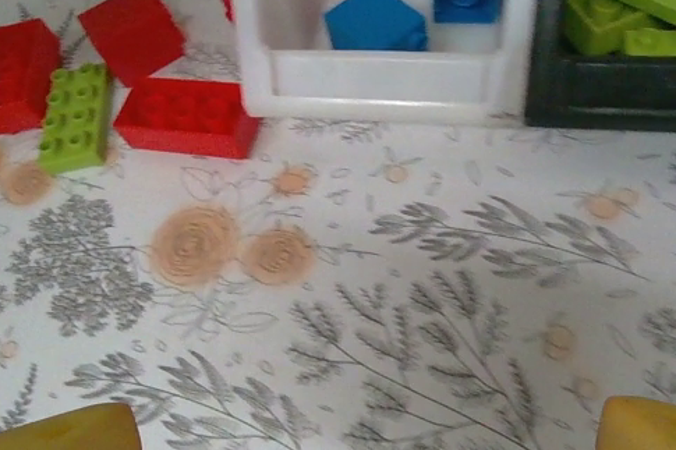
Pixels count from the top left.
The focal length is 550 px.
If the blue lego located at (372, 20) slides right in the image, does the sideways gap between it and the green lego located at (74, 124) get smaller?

no

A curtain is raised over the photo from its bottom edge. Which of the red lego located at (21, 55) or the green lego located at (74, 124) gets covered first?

the green lego

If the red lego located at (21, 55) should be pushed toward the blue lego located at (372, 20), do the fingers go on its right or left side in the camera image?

left

